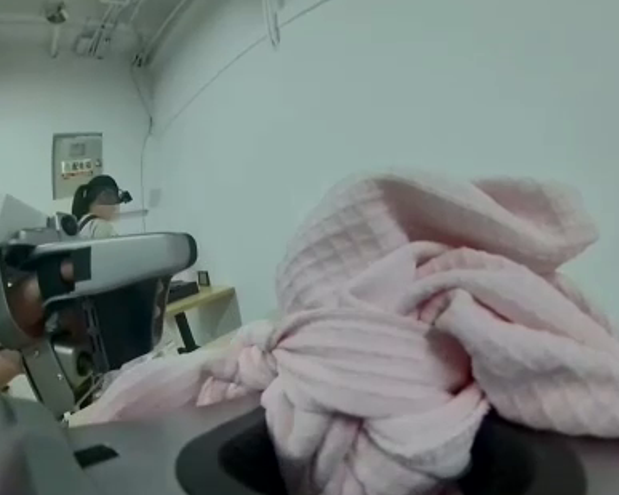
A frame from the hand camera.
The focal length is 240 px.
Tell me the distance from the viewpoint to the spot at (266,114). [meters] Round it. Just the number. 1.26
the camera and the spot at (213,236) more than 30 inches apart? yes
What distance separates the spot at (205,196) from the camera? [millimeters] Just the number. 1770
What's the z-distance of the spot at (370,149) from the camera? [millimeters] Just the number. 935
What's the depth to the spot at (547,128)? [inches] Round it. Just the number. 20
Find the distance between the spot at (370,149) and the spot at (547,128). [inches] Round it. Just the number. 26
